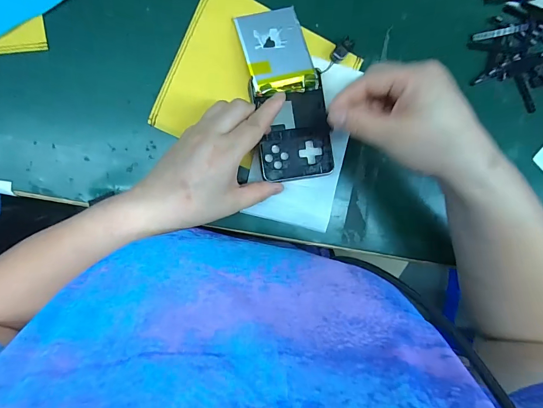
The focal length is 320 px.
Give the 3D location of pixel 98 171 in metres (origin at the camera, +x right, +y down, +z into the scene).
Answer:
(-0.167, -0.032, 0.300)

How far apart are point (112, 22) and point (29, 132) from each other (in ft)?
0.430

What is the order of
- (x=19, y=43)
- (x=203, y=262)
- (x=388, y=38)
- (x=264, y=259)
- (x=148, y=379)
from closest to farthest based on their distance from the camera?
1. (x=148, y=379)
2. (x=203, y=262)
3. (x=264, y=259)
4. (x=19, y=43)
5. (x=388, y=38)

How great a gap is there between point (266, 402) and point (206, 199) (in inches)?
6.01

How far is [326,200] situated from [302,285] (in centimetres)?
12.6

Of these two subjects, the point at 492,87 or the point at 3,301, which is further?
the point at 492,87

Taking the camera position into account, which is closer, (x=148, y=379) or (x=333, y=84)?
(x=148, y=379)

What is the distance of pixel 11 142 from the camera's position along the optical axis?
287mm

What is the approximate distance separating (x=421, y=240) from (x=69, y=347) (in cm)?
34.7

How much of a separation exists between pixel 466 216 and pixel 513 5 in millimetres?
275

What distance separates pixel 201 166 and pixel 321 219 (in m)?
0.146

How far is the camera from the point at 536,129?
388 millimetres

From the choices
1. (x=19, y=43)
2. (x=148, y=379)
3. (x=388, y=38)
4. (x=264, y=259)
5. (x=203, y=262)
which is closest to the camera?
(x=148, y=379)

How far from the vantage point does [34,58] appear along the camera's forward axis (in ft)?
0.932

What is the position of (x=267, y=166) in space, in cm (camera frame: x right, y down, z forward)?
(-0.5, -3.8, 32.2)

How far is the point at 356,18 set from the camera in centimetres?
34.0

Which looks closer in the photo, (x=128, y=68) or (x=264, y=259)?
(x=264, y=259)

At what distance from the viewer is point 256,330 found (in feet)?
0.644

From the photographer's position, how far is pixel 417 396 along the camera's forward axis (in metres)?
0.181

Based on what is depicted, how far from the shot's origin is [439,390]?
0.193 metres

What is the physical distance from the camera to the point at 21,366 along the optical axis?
0.511 ft

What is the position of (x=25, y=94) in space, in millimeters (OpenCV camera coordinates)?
(-229, -102, 284)

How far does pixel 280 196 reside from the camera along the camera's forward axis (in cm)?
33.5
